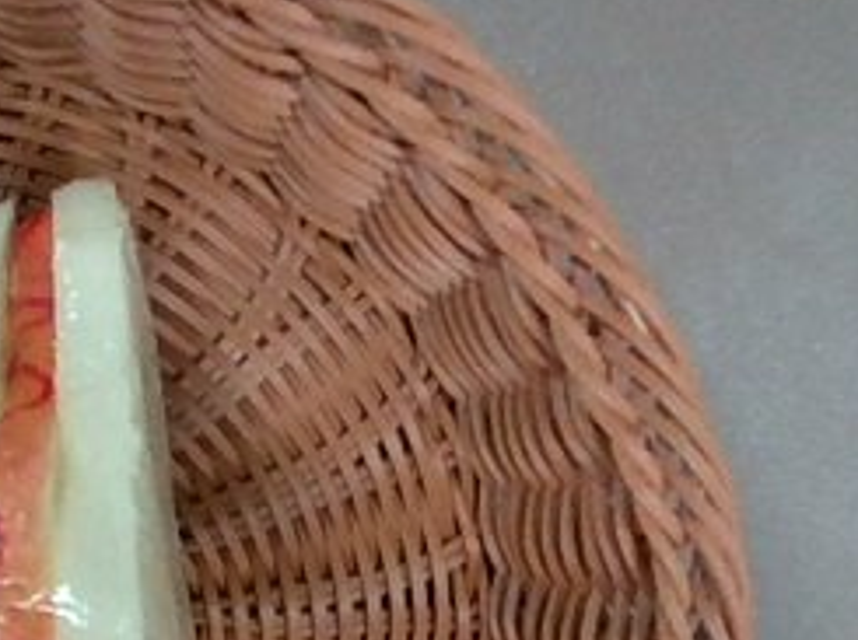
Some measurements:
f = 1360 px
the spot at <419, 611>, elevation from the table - 1.7 centimeters.
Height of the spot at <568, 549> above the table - 3.9 centimeters.
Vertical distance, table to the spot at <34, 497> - 7.8 centimeters.
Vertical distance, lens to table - 26.4 centimeters.
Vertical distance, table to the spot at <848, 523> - 0.0 centimeters.
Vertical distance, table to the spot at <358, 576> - 1.8 centimeters.
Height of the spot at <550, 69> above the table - 0.0 centimeters.
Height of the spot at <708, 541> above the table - 5.8 centimeters.
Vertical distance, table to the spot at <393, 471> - 1.7 centimeters.
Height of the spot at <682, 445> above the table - 5.7 centimeters.
